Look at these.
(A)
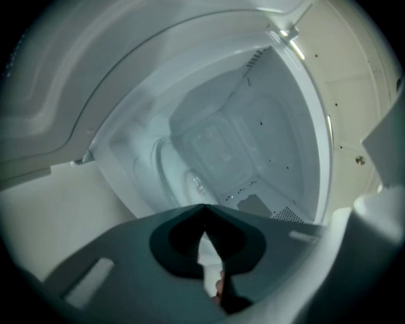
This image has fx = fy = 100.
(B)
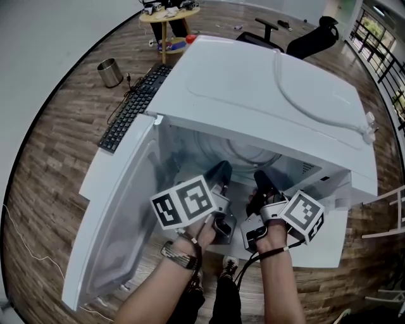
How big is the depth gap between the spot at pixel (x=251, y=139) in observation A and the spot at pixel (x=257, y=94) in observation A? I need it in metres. 0.122 meters.
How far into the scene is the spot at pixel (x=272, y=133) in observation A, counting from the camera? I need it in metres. 0.170 meters.
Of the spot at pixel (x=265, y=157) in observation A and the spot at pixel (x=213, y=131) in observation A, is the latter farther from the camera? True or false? True.
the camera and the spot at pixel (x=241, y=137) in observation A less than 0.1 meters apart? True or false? False.
